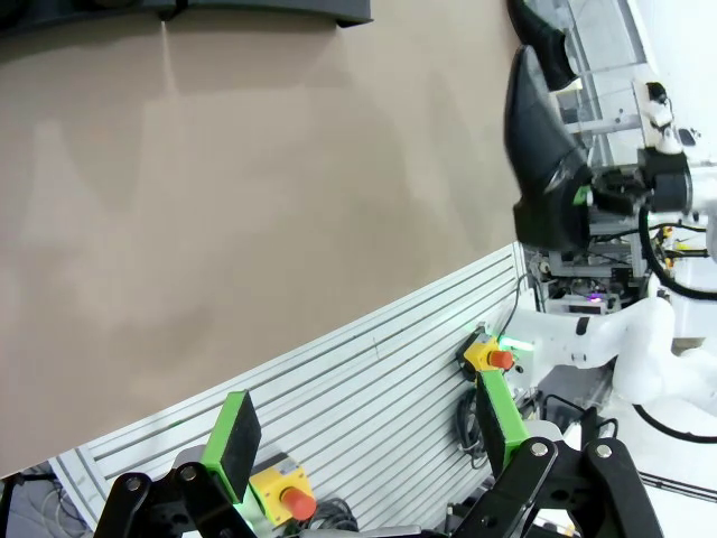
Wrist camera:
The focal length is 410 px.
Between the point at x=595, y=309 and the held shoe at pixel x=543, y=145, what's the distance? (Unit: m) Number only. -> 2.511
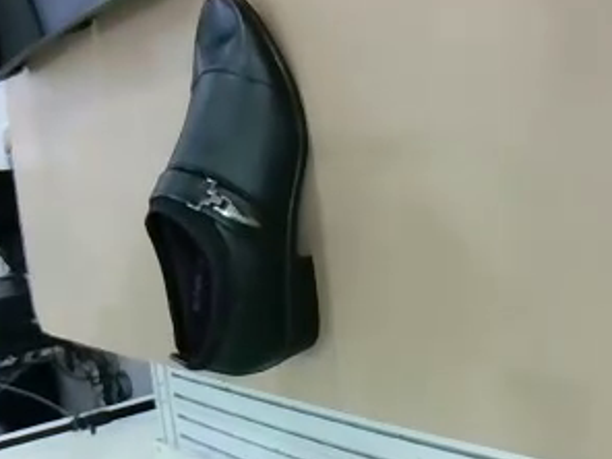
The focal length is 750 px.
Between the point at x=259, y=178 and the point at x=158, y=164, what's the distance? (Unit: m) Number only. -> 0.219
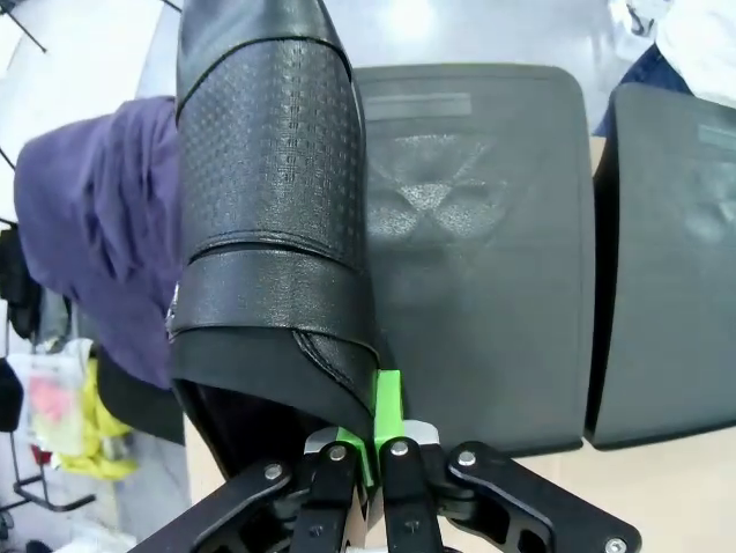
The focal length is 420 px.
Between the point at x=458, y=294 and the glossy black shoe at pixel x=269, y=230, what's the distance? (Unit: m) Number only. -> 0.152
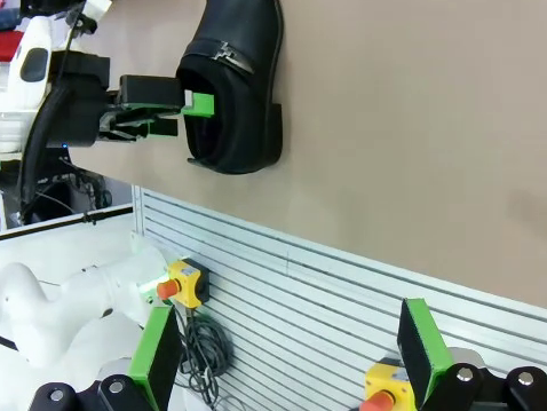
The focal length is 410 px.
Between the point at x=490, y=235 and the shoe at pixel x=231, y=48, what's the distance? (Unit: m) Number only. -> 0.306
